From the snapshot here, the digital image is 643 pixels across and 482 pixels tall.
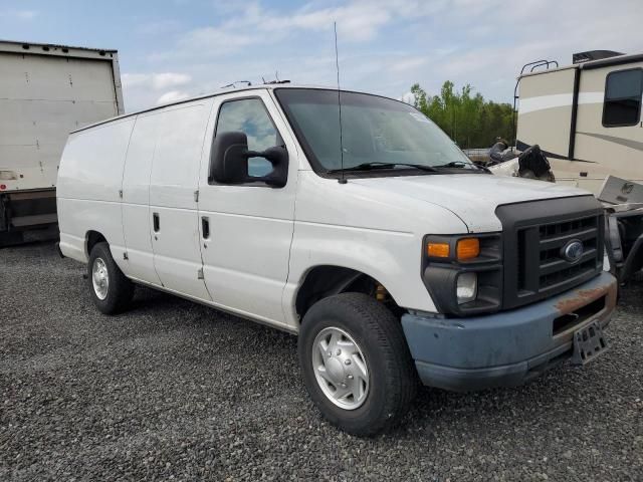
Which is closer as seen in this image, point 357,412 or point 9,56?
point 357,412

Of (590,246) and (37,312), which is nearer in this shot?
(590,246)

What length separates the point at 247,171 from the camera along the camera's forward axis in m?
3.36

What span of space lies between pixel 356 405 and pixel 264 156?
1.62 meters

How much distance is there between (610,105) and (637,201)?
2.69 metres

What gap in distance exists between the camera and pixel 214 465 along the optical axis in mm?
2859

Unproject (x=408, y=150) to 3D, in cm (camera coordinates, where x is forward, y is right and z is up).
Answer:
(379, 64, 67)

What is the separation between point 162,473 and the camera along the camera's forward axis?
281 cm

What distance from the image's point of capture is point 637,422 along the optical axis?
10.3ft

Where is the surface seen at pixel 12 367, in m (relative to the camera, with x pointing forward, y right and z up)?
(4.27, -2.55, -1.04)

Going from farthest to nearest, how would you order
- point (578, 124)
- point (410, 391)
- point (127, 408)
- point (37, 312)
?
1. point (578, 124)
2. point (37, 312)
3. point (127, 408)
4. point (410, 391)

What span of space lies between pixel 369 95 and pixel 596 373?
9.02 feet

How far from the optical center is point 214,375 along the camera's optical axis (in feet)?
13.1

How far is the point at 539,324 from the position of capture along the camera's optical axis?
105 inches

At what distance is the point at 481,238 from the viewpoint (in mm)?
2643

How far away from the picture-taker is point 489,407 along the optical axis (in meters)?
3.41

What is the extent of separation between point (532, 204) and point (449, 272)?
73 cm

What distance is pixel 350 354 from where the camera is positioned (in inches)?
120

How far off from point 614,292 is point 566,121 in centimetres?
608

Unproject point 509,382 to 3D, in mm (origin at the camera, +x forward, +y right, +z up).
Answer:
(2664, 970, -727)

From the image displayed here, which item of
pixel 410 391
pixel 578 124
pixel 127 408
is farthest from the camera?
pixel 578 124

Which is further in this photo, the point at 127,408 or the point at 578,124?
the point at 578,124

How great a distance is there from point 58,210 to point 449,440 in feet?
18.1
